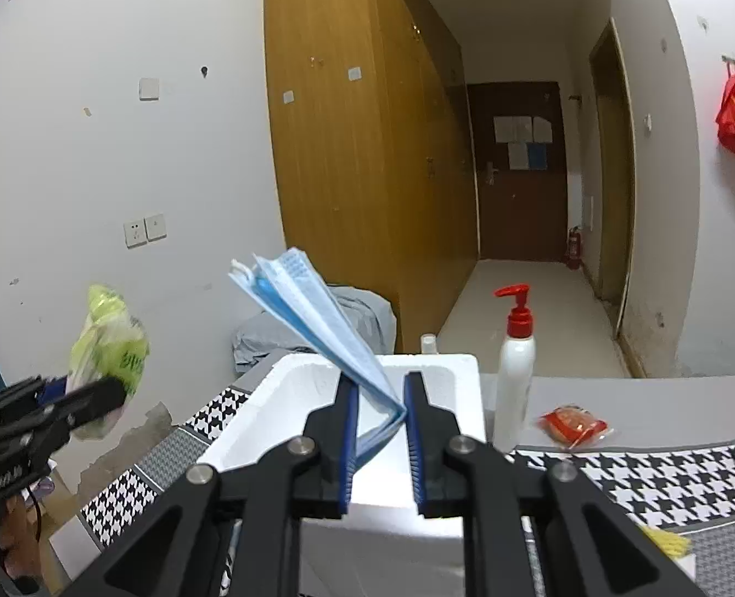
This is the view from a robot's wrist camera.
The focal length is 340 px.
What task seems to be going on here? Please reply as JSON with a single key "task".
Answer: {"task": "moving a blue face mask with the gripper over a white box"}
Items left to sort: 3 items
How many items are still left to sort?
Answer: There are 3 items left to sort.
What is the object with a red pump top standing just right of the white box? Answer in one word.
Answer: Bottle
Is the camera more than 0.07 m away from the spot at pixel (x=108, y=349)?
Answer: Yes.
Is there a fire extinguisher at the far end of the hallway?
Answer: Yes, there is.
